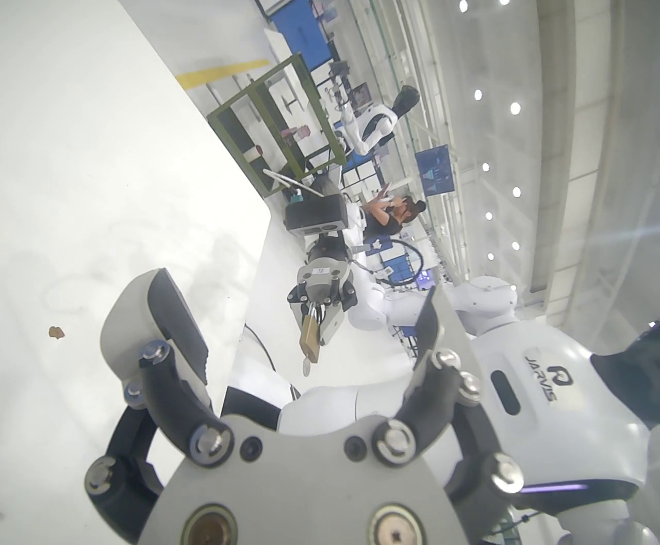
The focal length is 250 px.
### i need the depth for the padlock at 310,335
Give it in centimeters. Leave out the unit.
24.6

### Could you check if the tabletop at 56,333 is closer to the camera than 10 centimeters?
no

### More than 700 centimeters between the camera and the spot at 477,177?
no

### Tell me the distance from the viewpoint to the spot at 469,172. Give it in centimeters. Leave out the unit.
464.7

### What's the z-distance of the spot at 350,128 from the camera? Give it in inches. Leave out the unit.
80.7

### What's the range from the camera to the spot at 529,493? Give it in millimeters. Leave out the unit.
311

